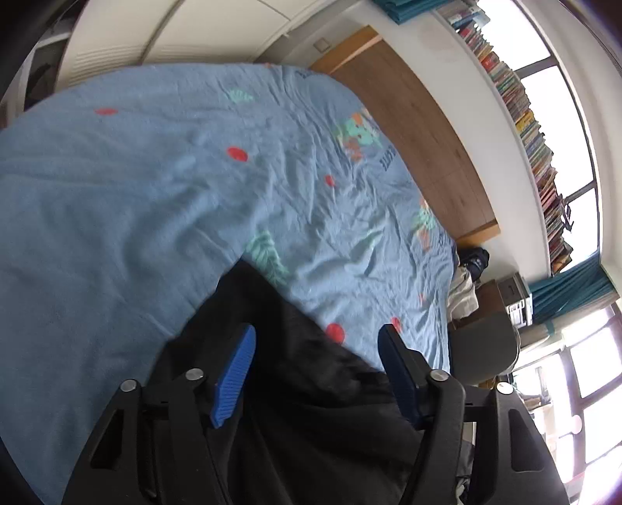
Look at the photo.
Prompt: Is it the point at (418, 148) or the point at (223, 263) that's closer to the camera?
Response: point at (223, 263)

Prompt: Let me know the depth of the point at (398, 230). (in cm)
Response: 85.5

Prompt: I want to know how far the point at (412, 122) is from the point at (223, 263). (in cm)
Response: 128.6

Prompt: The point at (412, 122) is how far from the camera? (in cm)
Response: 106.4

